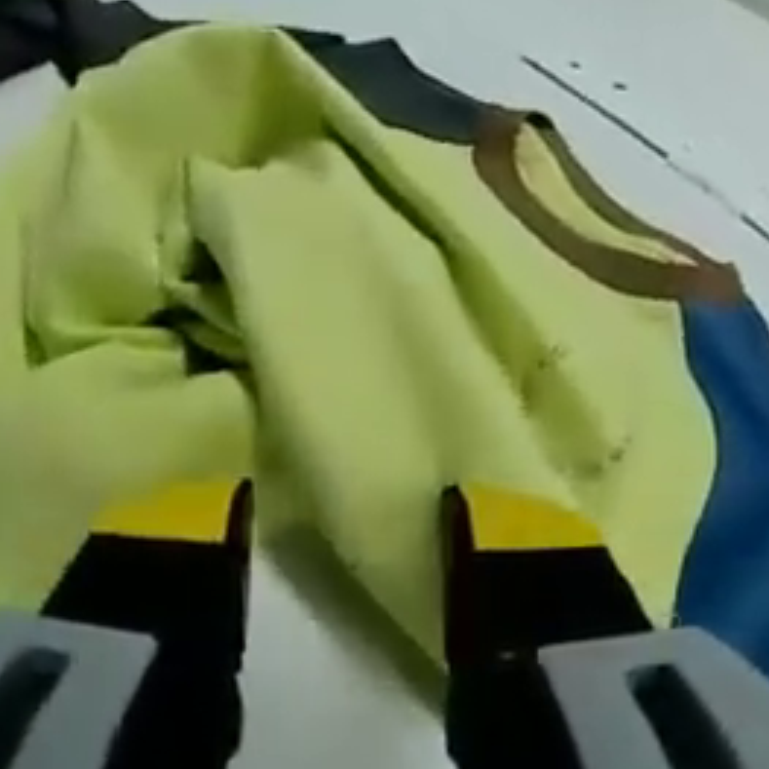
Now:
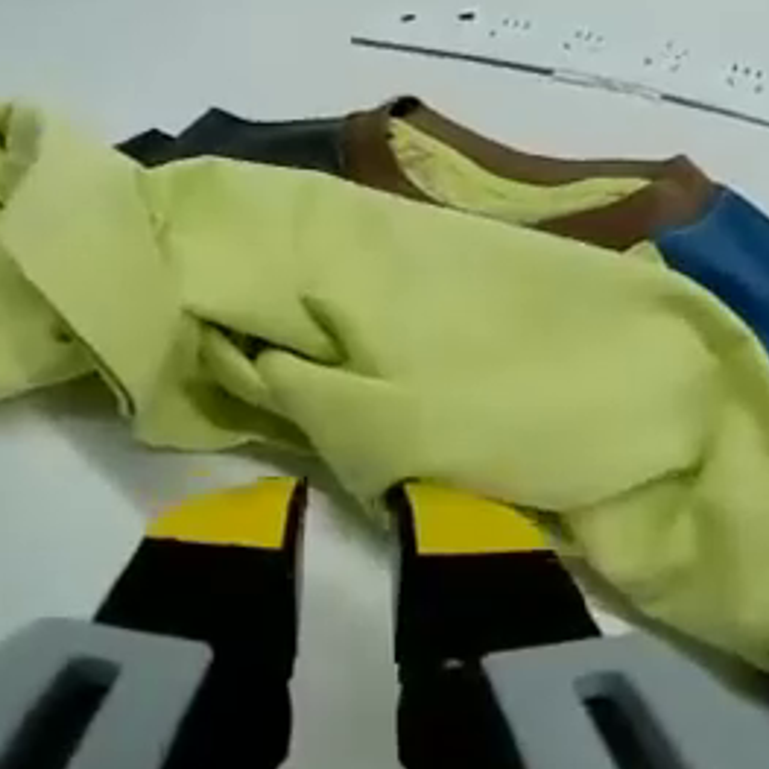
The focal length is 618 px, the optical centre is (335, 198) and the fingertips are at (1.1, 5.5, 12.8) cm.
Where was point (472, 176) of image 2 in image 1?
[563, 190]
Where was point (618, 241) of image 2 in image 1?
[651, 289]
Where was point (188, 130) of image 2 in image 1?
[363, 45]
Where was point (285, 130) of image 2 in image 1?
[436, 87]
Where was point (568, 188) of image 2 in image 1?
[630, 236]
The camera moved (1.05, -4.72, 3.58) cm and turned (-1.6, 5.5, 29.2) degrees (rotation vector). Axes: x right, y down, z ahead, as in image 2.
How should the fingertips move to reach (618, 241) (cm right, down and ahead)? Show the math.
In image 1: (651, 289)
Lens distortion: too large to triangulate
Depth by eye ≈ 18.6 cm
Right of the camera ≈ 9.2 cm
Down from the camera ≈ 1.4 cm
From the fingertips = (right, down, depth) − fingertips = (9.2, 1.4, 18.6) − (1.1, 5.5, 12.8) = (8.1, -4.1, 5.8) cm
Would the fingertips close on that exact spot? no
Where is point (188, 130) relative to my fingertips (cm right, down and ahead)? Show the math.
In image 1: (363, 45)
Lens distortion: small
With the camera's turn undone = (363, 45) rotated by (1.6, -5.5, -29.2) degrees = (222, 47)
Disparity in y = 47 − 130 = -83 px
Pixels from centre = 47 − 198 = -151 px
Depth = (focal length × move down − pixels from centre × move ahead) ÷ disparity = (618 × (-4.72) − (-151) × 3.58) ÷ (-83) = (-2916.96 − (-540.58)) ÷ (-83) = -2376.38 ÷ (-83) = 28.6 cm
Right of the camera ≈ -7.0 cm
Down from the camera ≈ -3.2 cm
From the fingertips = (right, down, depth) − fingertips = (-7.0, -3.2, 28.6) − (1.1, 5.5, 12.8) = (-8.1, -8.7, 15.8) cm
Would the fingertips close on that exact spot? no
